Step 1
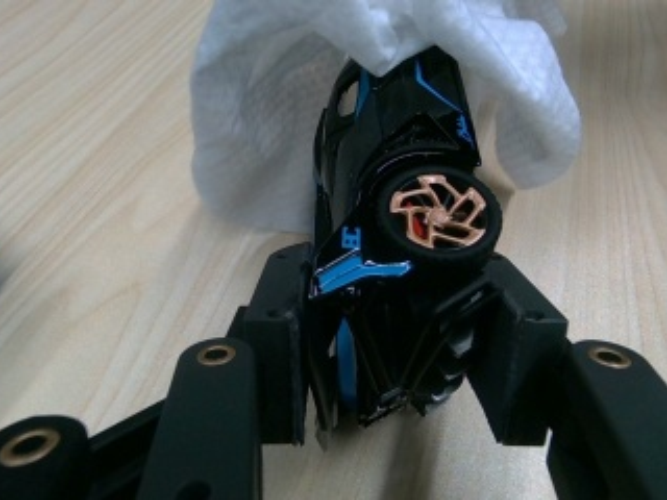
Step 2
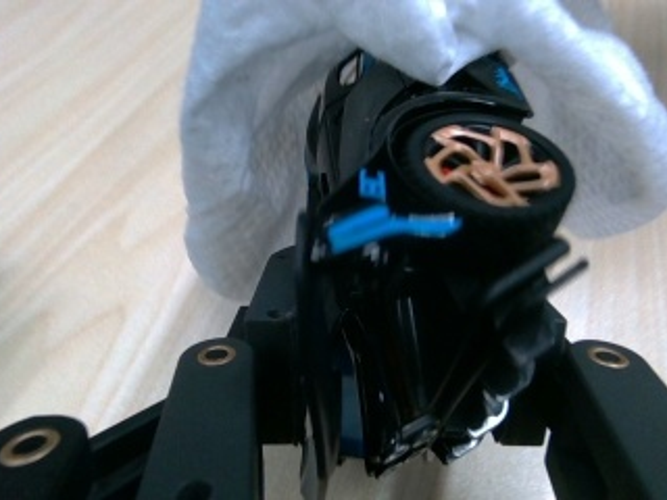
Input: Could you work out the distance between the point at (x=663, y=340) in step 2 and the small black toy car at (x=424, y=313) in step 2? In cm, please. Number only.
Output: 9.6
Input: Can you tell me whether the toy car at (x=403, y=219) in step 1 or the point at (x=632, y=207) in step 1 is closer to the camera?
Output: toy car at (x=403, y=219) in step 1
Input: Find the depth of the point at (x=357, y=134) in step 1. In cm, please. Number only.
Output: 8.2
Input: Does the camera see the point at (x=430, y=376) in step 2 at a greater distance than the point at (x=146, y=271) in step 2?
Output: no
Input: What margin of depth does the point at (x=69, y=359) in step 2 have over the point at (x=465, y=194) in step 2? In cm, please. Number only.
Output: 6.7
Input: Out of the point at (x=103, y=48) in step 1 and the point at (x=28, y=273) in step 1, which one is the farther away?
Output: point at (x=103, y=48) in step 1
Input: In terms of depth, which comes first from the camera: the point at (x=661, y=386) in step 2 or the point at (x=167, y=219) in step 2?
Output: point at (x=661, y=386) in step 2
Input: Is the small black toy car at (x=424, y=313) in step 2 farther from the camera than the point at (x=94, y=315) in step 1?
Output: no
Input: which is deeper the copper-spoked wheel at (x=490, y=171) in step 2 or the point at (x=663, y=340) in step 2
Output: point at (x=663, y=340) in step 2
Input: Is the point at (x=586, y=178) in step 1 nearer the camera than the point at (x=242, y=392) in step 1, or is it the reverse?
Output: point at (x=242, y=392) in step 1
